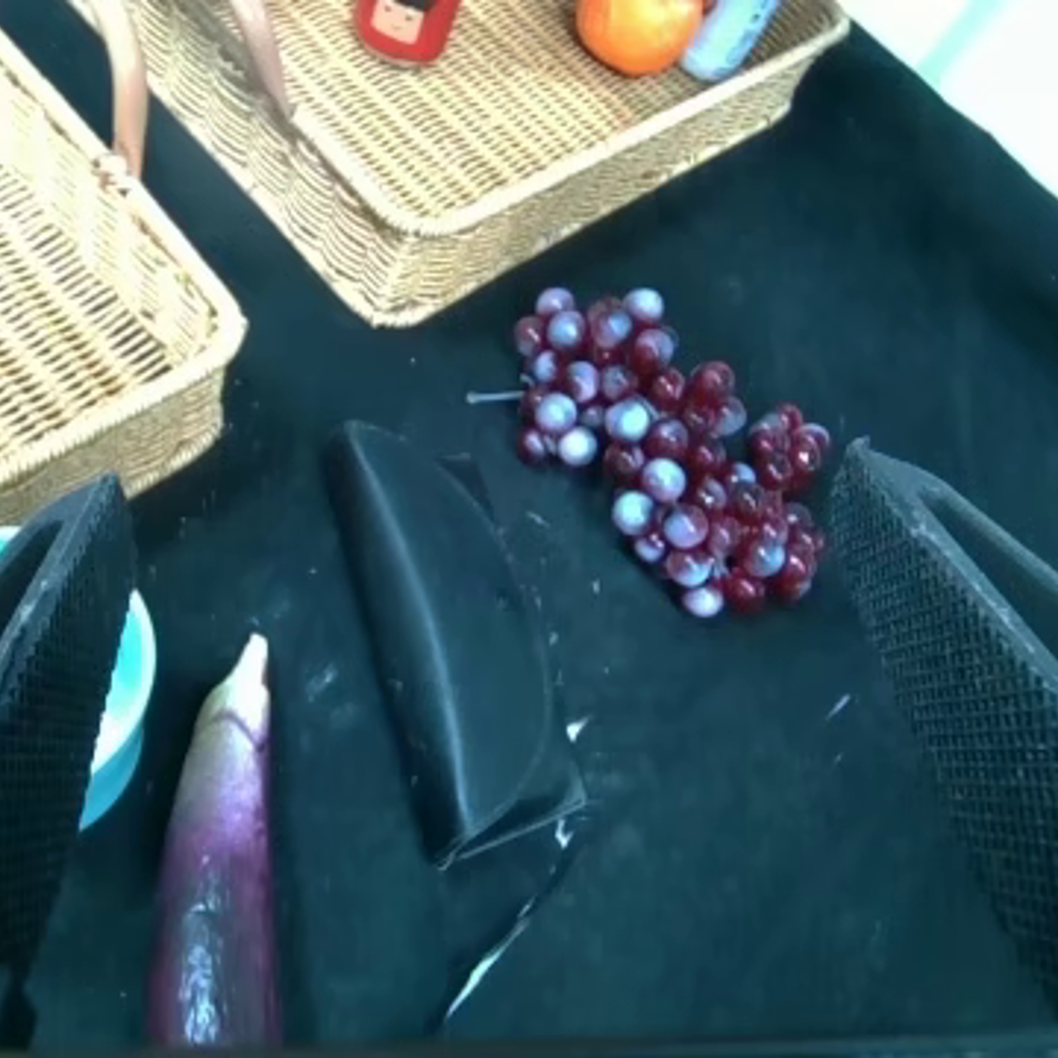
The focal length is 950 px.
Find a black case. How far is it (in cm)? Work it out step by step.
Location: (454, 662)
Endpoints: (396, 435), (511, 842)
Span in pixels = sqrt((511 - 396)**2 + (842 - 435)**2) = 423 px
Physical span ~ 16.8 cm
Depth = focal length * physical span / span in pixels = 950 * 16.8 / 423 = 37.7 cm
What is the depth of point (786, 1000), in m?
0.36
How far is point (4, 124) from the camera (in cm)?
41.7
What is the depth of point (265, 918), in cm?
30.0
